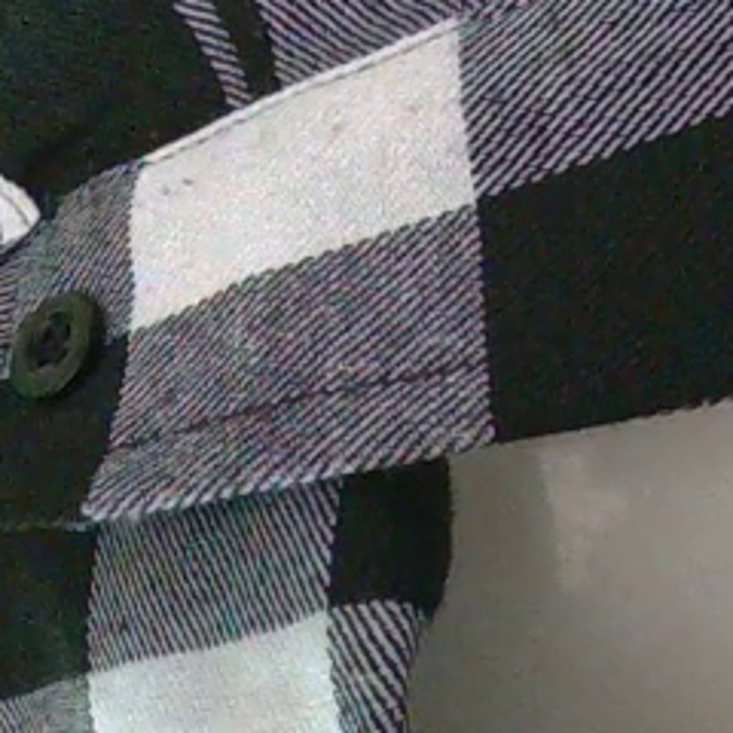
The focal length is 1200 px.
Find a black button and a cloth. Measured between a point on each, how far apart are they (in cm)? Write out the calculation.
Black button: pixel (59, 334), depth ≈ 13.9 cm
Cloth: pixel (276, 13), depth ≈ 13.6 cm
Difference in the image plane ≈ 4.4 cm
Depth difference = 13.9 − 13.6 = 0.3 cm
Total distance = √(difference in the image plane² + depth difference²) = √(4.4² + 0.3²) = 4.4 cm
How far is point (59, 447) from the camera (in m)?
0.135
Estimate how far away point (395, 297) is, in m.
0.123
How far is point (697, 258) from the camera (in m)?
0.115
